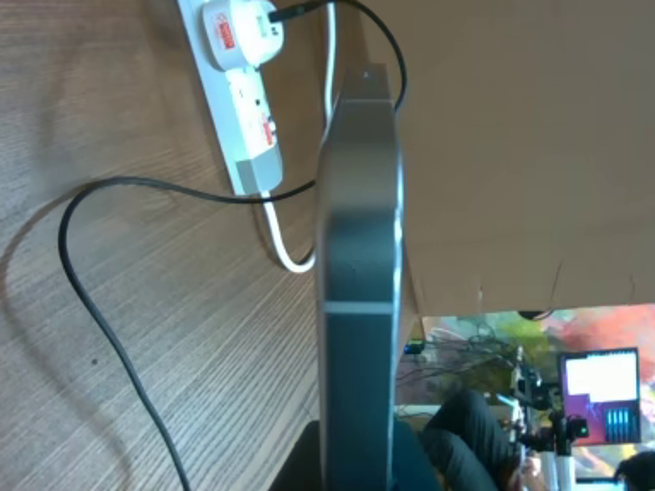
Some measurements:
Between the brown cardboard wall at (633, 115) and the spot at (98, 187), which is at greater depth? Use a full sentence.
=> Of the brown cardboard wall at (633, 115) and the spot at (98, 187), the more distant from the viewpoint is the brown cardboard wall at (633, 115).
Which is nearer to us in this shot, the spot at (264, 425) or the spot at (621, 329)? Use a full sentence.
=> Between the spot at (621, 329) and the spot at (264, 425), the nearer to the camera turns out to be the spot at (264, 425).
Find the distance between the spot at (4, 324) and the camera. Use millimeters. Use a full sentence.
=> Relative to the camera, the spot at (4, 324) sits at a depth of 278 mm.
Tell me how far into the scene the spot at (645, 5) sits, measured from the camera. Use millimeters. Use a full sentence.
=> Seen from the camera, the spot at (645, 5) lies at a depth of 649 mm.
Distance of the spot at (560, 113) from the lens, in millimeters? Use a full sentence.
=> The depth of the spot at (560, 113) is 732 mm.
